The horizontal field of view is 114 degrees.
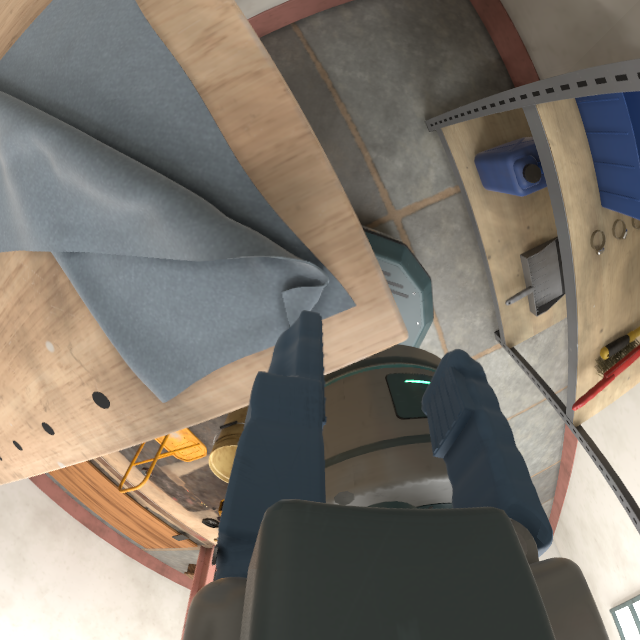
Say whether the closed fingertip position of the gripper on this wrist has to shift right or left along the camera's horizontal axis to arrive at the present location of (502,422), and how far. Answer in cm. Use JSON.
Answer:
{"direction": "right", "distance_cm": 6.9}

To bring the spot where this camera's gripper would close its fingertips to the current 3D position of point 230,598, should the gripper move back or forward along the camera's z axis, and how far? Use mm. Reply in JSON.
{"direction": "back", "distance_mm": 119}

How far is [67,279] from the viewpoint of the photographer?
0.564 feet

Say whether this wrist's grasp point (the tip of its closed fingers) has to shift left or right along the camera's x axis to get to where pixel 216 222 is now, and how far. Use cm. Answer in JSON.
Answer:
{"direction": "left", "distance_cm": 4.7}

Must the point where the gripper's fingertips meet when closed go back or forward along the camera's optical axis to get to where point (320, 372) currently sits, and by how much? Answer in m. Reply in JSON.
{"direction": "back", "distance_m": 0.049}

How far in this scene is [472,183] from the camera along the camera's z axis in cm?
85.5

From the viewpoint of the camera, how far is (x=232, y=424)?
1134mm

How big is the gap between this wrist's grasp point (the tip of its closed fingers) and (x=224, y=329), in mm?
67

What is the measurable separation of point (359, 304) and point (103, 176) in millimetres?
159

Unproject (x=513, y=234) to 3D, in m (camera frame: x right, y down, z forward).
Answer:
(0.653, -0.289, 0.922)

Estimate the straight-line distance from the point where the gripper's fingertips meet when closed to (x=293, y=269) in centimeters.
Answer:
4.5

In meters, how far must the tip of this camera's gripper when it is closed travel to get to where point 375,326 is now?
0.054

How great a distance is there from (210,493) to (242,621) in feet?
6.711

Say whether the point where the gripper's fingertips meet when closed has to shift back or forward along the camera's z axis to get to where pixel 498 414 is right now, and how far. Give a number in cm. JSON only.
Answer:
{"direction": "back", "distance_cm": 4.5}

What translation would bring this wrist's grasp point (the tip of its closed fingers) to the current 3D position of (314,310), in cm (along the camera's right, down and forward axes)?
(-0.1, -1.7, 3.3)

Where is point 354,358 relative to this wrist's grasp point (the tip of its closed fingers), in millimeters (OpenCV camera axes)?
(24, 13, 49)

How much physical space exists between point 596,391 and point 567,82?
655 mm

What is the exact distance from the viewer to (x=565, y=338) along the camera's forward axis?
1.224m

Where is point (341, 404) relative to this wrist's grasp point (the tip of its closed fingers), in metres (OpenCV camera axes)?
(0.030, 0.098, 0.253)

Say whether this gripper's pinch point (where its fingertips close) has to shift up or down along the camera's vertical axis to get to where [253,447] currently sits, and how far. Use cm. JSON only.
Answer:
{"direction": "down", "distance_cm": 1.7}
